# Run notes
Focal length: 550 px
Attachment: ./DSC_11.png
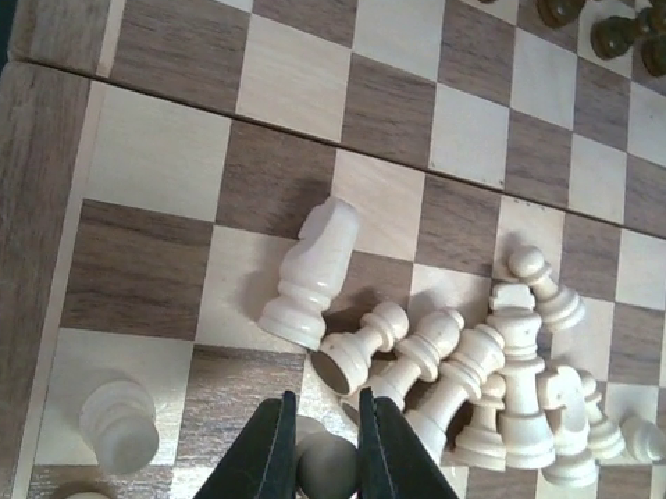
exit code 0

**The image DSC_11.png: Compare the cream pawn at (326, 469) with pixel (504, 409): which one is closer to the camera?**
the cream pawn at (326, 469)

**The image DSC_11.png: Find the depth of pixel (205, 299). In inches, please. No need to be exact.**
approximately 5 in

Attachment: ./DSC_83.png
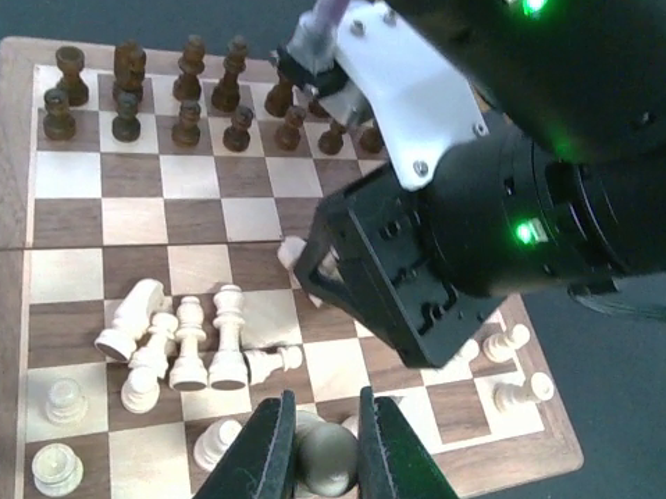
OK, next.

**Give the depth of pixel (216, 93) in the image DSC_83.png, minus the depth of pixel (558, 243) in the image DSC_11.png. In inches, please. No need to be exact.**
5 in

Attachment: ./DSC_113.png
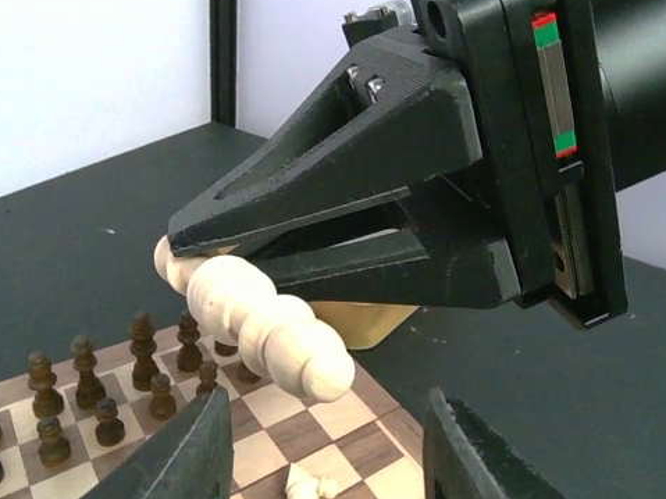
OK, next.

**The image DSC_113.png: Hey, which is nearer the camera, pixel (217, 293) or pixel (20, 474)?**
pixel (217, 293)

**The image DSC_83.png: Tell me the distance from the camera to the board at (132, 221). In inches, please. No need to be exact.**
approximately 11 in

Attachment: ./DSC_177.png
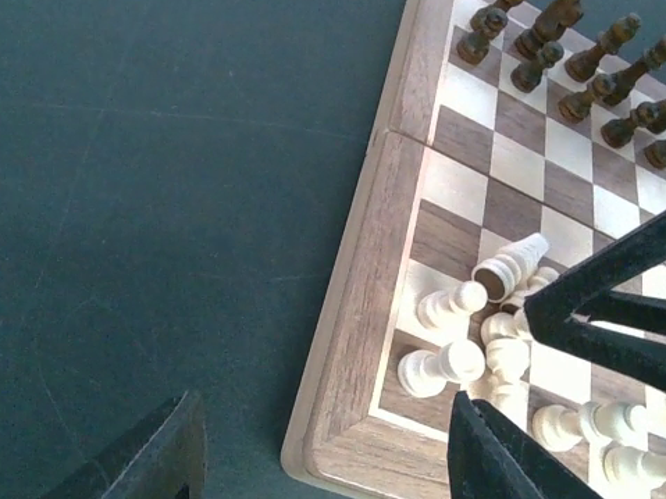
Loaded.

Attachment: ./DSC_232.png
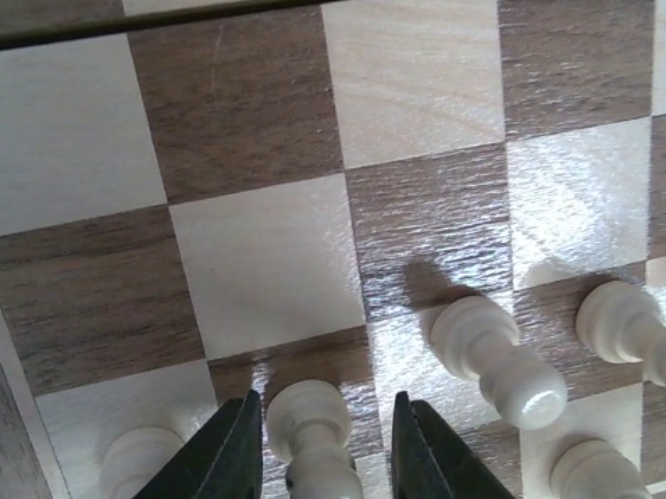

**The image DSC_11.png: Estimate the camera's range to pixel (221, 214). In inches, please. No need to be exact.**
approximately 5 in

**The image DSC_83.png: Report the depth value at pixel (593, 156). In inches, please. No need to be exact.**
approximately 5 in

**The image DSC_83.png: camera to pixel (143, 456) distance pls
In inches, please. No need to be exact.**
approximately 9 in

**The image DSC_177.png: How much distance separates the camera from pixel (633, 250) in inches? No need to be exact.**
approximately 6 in

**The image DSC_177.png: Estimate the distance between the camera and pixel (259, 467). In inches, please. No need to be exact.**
approximately 7 in

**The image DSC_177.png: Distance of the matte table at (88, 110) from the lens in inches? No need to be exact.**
approximately 8 in

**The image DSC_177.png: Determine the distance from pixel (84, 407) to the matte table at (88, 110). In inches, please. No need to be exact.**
approximately 5 in

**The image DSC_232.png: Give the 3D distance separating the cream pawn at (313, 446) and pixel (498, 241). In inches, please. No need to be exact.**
approximately 2 in

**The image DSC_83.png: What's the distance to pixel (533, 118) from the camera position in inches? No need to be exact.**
approximately 5 in

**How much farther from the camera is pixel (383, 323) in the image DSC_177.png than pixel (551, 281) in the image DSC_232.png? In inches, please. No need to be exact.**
4 in

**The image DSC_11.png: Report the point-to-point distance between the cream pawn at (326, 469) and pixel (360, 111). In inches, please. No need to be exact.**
approximately 4 in

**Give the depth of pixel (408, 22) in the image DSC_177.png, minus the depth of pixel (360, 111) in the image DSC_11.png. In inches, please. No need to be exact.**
5 in

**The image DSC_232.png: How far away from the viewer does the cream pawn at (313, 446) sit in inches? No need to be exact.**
approximately 4 in

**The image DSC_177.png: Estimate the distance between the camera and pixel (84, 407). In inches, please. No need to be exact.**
approximately 7 in

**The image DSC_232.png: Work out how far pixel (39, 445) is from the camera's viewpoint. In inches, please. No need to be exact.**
approximately 4 in

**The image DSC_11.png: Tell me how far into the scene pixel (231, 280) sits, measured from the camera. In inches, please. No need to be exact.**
approximately 5 in

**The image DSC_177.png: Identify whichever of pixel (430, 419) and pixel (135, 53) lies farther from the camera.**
pixel (135, 53)

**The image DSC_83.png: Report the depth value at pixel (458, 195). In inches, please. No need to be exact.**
approximately 7 in

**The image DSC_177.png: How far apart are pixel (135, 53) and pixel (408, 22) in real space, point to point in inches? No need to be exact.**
approximately 6 in

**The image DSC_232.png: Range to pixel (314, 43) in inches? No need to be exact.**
approximately 3 in

